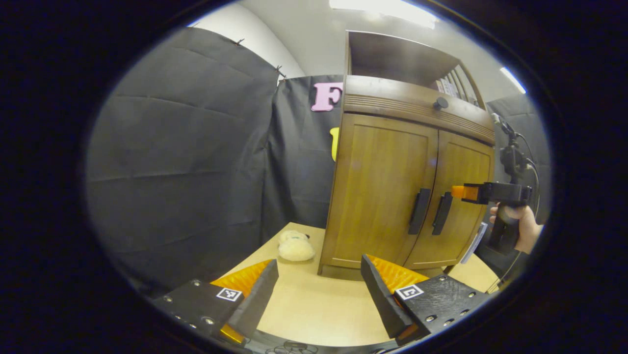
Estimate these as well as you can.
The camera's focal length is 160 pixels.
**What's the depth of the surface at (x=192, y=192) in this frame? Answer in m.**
The surface at (x=192, y=192) sits about 0.459 m away.

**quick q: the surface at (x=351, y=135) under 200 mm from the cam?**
No

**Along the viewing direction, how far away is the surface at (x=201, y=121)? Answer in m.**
0.460 m.

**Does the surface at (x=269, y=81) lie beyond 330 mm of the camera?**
Yes

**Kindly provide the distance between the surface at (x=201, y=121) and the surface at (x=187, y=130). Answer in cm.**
I'd say 7.9 cm.

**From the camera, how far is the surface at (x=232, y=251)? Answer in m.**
It's about 0.612 m away.

